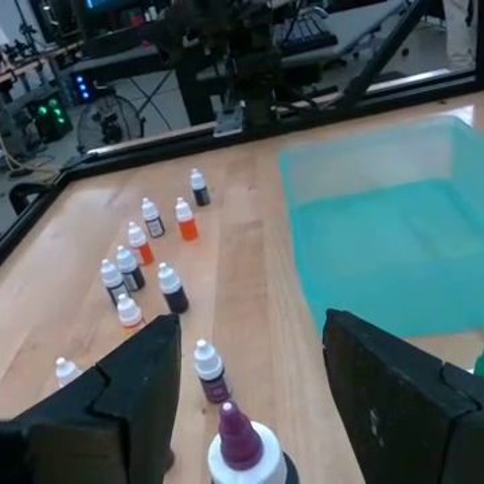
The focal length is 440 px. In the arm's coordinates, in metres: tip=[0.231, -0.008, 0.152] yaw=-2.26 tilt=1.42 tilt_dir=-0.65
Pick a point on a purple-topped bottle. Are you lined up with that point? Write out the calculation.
Purple-topped bottle: pixel (238, 444)
Spot straight below the gripper: below the picture
Gap right in the picture ≈ -0.013 m
Gap up in the picture ≈ 0.008 m
Picture right, in the arm's axes = (cos(yaw), sin(yaw)) = (cos(-2.26), sin(-2.26)) = (-0.636, -0.772)
Picture up, in the arm's axes = (-sin(yaw), cos(yaw)) = (0.772, -0.636)
Move = gap right · picture right + gap up · picture up = -0.013 · (-0.636, -0.772) + 0.008 · (0.772, -0.636) = (0.014, 0.005) m
Target = tip + move = (0.231, -0.008) + (0.014, 0.005) = (0.245, -0.003) m
Length of the move = √(0.014² + 0.005²) = 0.015 m
Lined up (within 0.02 m)? 0.015 < 0.02, so yes
